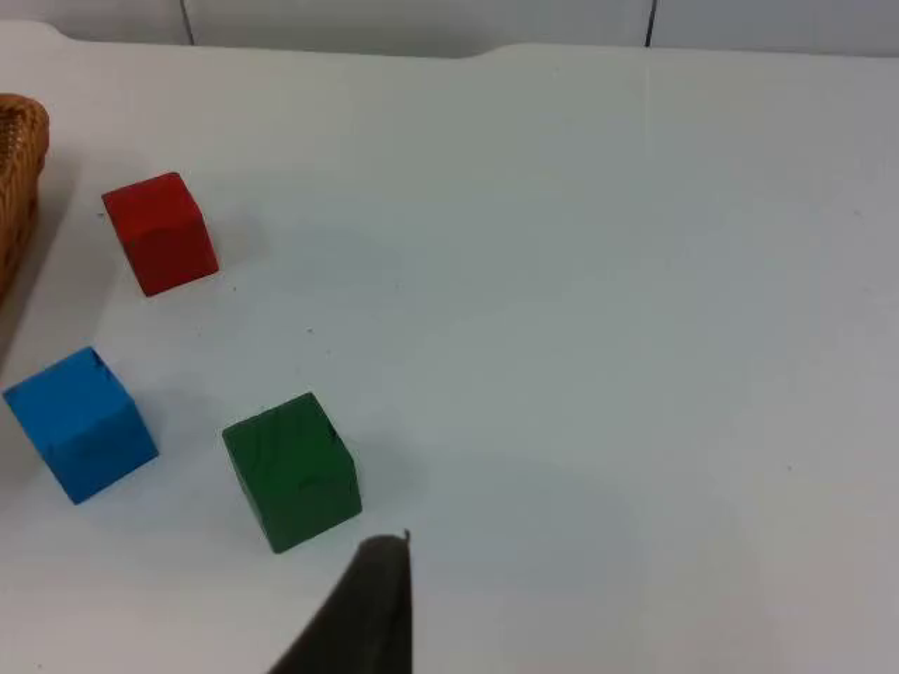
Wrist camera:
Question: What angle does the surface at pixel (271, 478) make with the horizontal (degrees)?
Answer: 2

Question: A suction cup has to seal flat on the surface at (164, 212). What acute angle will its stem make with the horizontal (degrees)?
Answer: 89

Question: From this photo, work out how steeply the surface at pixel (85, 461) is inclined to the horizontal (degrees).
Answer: 88

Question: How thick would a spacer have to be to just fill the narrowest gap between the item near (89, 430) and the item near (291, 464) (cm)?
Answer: 5

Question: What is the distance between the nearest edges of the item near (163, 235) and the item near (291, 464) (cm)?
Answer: 16

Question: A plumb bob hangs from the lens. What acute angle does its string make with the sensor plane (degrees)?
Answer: 49

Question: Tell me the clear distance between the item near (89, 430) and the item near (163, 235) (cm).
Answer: 9

